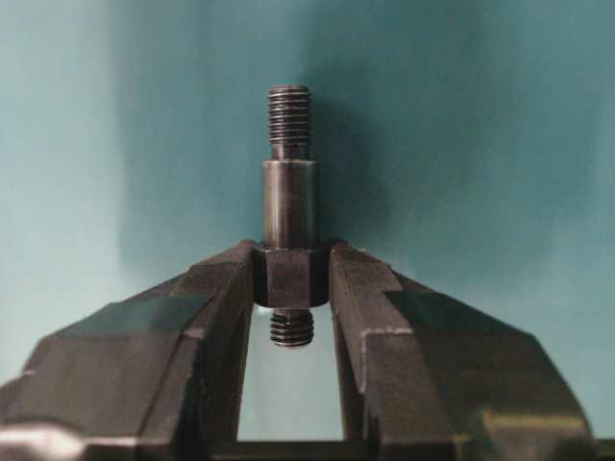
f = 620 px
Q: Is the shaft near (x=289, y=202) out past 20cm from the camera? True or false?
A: false
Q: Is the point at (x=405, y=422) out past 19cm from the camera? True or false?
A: false
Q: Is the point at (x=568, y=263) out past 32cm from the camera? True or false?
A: false
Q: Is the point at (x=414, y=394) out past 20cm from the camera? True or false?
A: false
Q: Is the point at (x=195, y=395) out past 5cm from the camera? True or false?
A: true
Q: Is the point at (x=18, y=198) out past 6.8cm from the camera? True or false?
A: true
